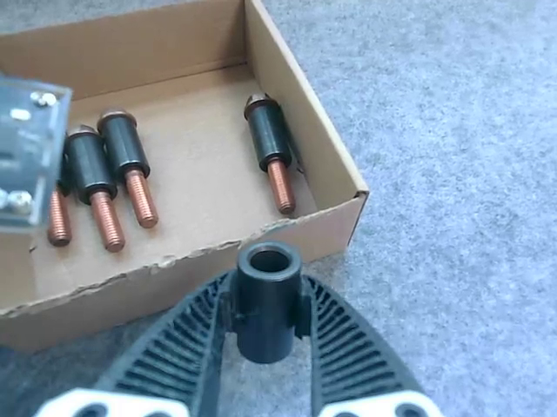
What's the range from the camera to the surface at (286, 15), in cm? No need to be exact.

About 30 cm from the camera.

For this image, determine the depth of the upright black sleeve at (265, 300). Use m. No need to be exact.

Roughly 0.11 m.

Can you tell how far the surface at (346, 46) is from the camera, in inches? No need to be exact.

Its depth is about 11 in.

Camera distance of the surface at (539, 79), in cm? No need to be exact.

27 cm.

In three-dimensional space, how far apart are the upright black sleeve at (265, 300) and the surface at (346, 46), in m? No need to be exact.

That's roughly 0.22 m.

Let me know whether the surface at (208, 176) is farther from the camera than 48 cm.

No.

